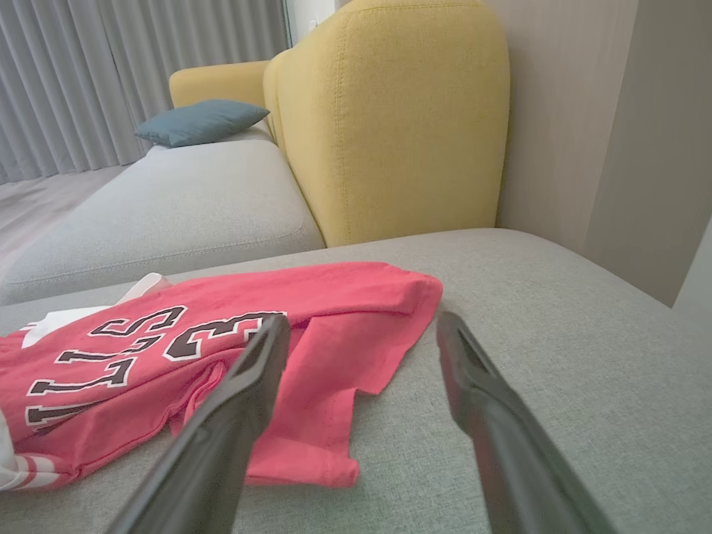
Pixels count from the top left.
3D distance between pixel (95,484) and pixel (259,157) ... 111.4 cm.
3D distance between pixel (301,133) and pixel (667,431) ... 77.7 cm.
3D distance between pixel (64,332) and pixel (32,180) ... 400.8 cm.
